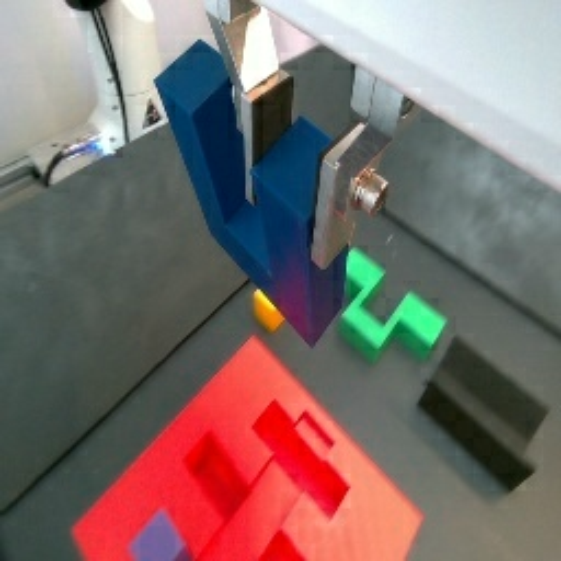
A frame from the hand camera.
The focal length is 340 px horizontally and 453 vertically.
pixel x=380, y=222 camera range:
637 mm
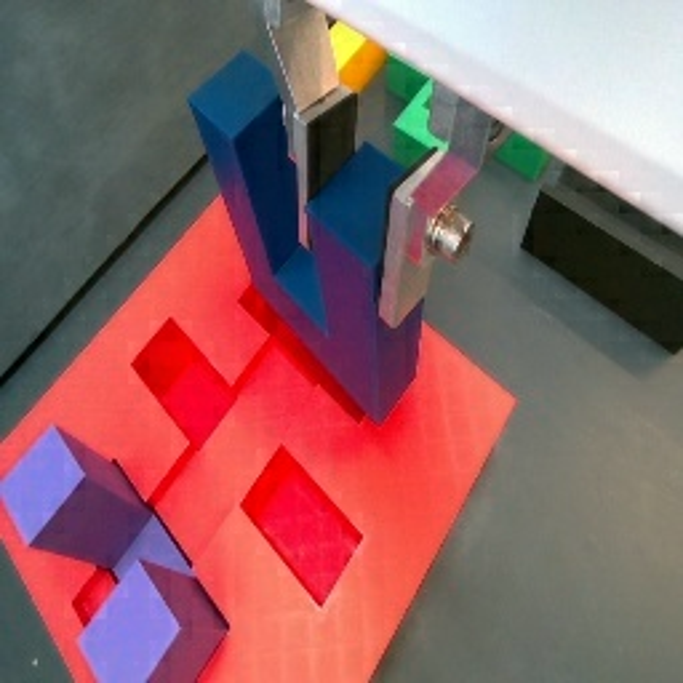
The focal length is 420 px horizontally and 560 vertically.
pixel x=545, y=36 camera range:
64 mm
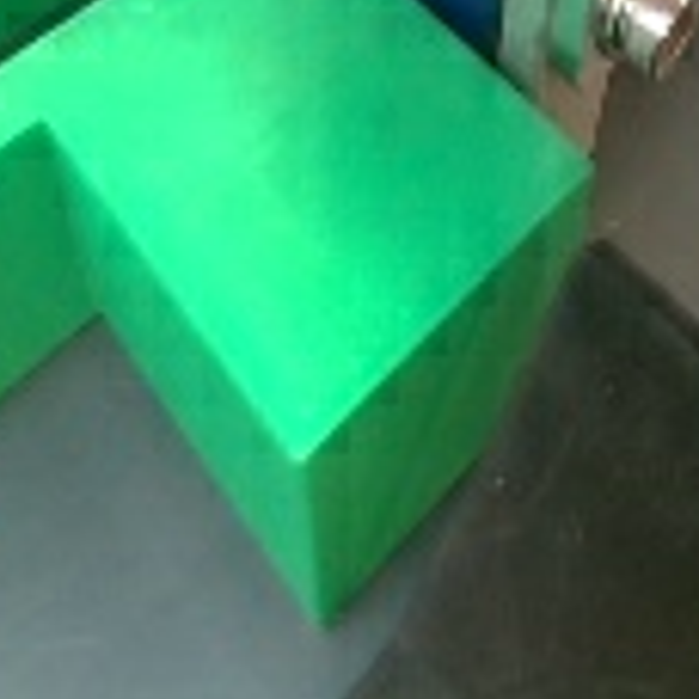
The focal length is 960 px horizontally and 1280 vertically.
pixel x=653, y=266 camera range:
144 mm
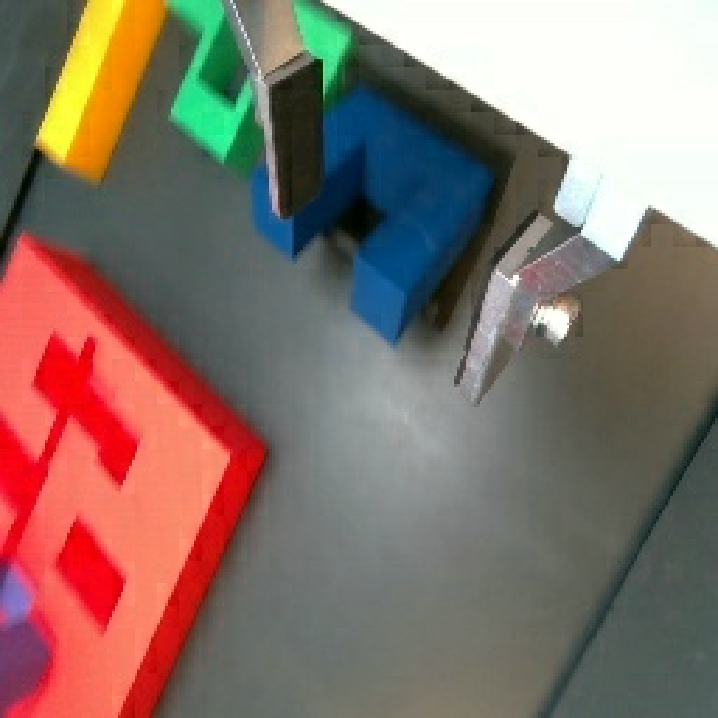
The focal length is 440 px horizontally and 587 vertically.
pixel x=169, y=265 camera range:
364 mm
